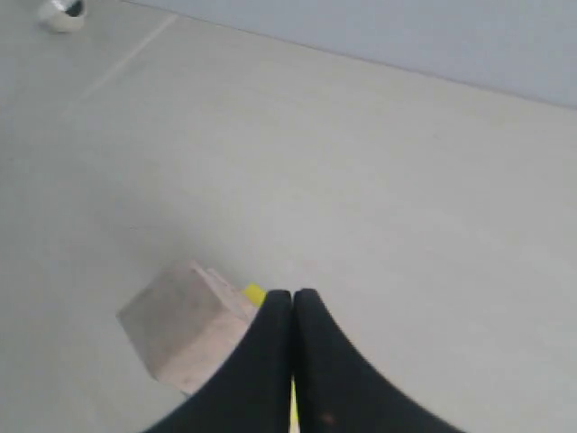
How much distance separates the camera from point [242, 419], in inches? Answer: 2.5 in
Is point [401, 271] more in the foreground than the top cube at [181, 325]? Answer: no
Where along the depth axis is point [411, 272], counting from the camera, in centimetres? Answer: 39.6 cm
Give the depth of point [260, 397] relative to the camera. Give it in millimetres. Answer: 70 mm
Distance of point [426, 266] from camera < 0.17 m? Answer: no
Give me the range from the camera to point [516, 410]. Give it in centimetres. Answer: 31.3 cm
